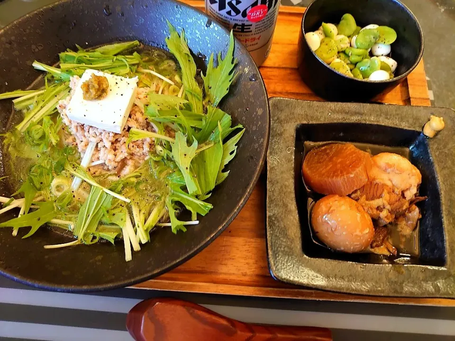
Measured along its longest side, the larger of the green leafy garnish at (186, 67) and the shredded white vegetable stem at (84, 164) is the green leafy garnish.
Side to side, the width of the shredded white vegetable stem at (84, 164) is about 0.6 cm.
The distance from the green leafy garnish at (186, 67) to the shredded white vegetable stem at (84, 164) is 11.2 cm.
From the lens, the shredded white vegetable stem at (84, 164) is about 33.8 cm away.
